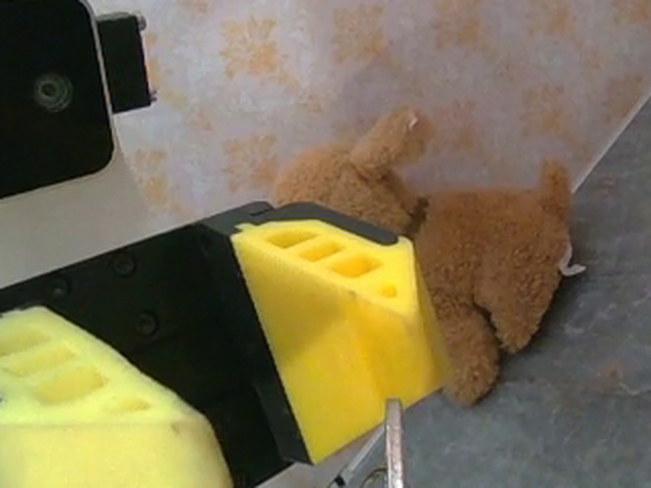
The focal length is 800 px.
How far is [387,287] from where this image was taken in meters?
0.154

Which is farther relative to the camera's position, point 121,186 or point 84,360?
point 121,186

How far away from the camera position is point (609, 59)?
757 millimetres

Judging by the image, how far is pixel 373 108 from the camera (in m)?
0.706

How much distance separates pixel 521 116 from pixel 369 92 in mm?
155

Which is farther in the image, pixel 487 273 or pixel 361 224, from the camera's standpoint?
pixel 487 273

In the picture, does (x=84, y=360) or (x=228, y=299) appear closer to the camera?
(x=84, y=360)

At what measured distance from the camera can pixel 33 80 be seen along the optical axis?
0.593ft

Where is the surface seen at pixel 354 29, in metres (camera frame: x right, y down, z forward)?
(0.027, -0.183, 0.684)

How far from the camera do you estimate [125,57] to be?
0.633ft

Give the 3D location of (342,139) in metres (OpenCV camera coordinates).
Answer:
(0.017, -0.092, 0.705)

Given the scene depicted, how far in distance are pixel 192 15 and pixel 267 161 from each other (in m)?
0.132

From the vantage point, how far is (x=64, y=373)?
0.439 ft

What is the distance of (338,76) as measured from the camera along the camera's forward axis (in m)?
0.691

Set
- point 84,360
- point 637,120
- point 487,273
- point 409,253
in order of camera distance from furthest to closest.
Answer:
point 637,120
point 487,273
point 409,253
point 84,360

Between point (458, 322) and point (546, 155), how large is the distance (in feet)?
0.793

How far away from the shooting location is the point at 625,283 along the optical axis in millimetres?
566

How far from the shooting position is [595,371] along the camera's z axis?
0.538 meters

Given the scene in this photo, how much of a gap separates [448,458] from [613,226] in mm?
225

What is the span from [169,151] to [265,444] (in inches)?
19.52

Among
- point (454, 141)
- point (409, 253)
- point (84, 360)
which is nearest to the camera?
point (84, 360)

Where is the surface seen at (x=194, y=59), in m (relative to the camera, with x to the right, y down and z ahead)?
(-0.103, -0.148, 0.656)

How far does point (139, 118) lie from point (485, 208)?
0.285m
